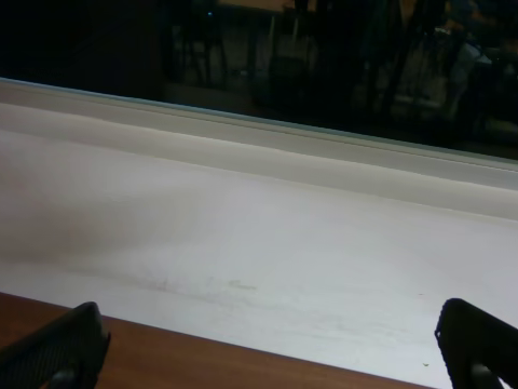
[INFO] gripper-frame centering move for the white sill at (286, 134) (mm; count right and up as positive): 10, -24
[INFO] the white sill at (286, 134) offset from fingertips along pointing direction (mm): 257
